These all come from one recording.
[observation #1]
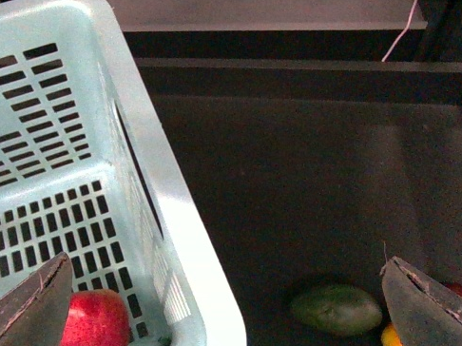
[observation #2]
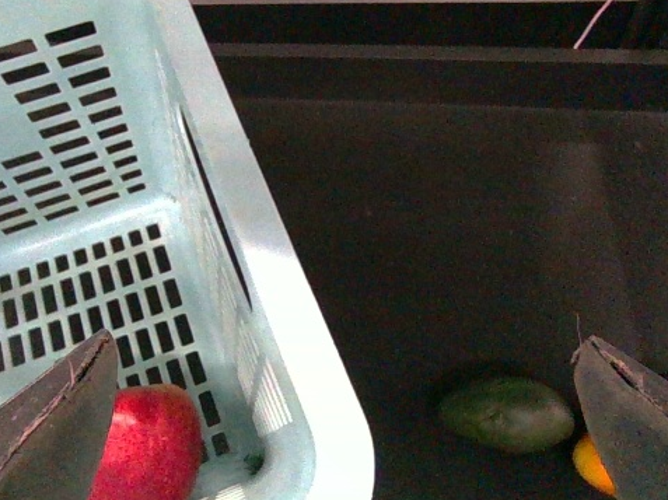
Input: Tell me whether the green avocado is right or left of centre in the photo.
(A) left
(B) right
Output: (B)
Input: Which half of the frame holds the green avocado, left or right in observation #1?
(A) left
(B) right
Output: (B)
